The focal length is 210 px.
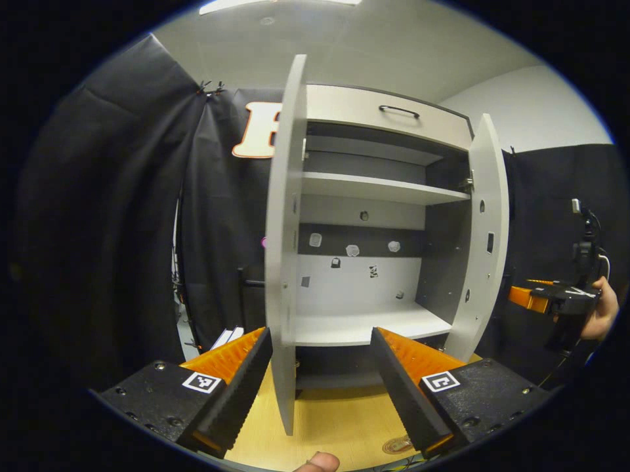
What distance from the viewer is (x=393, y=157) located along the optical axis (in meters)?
0.66

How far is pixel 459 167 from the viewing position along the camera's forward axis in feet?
1.58

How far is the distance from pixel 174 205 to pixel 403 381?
0.81 m

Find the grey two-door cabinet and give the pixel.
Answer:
[375, 196]

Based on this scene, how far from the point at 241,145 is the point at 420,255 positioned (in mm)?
825

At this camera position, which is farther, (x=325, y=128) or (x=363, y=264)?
(x=363, y=264)

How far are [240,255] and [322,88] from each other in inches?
27.26

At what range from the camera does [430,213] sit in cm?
67.2

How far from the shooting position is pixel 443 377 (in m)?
0.06

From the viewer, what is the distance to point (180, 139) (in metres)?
0.59

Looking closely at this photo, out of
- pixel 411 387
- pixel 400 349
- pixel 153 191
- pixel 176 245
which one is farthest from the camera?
pixel 176 245

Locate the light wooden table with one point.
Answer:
(329, 419)

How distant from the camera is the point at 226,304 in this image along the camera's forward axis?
76.0cm

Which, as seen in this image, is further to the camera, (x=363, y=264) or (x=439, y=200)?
(x=363, y=264)

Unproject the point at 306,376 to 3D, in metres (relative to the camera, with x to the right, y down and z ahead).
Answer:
(-0.031, 0.486, 0.505)

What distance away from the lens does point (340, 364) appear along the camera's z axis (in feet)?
1.89

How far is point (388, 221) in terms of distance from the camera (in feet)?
2.31

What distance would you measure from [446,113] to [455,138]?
0.330 ft

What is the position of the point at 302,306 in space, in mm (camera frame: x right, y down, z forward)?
(-45, 274, 680)
